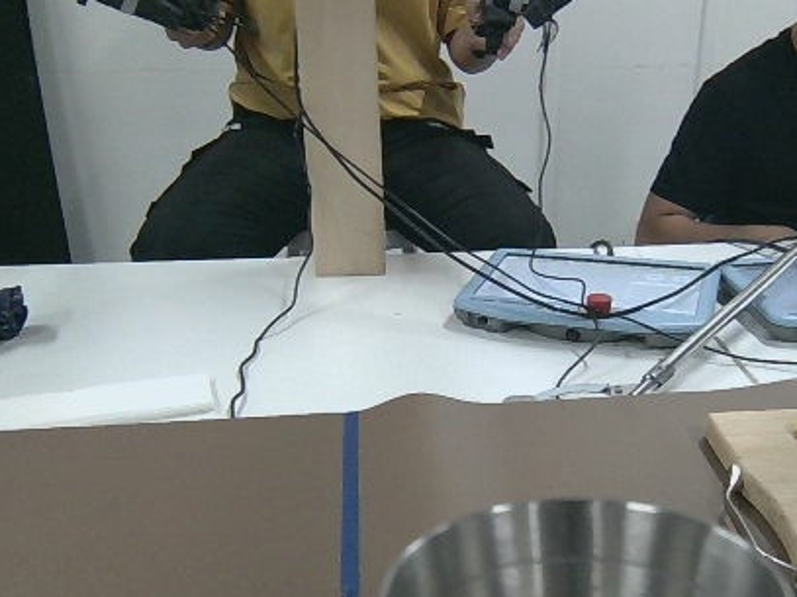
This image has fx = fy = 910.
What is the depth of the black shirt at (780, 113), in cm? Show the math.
True size: about 28.0 cm
Edges: (758, 224), (794, 49)
Size in pixels = sqrt((794 - 758)^2 + (224 - 49)^2) = 179 px
Distance from the camera = focal length * true size / size in pixels = 910 * 28.0 / 179 = 142.3 cm
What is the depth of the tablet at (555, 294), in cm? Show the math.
True size: about 29.6 cm
Edges: (464, 286), (714, 309)
Size in pixels = sqrt((714 - 464)^2 + (309 - 286)^2) = 251 px
Distance from the camera = focal length * true size / size in pixels = 910 * 29.6 / 251 = 107.3 cm
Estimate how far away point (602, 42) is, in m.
2.41
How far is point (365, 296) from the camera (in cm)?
114.8
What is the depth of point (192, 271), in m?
1.24
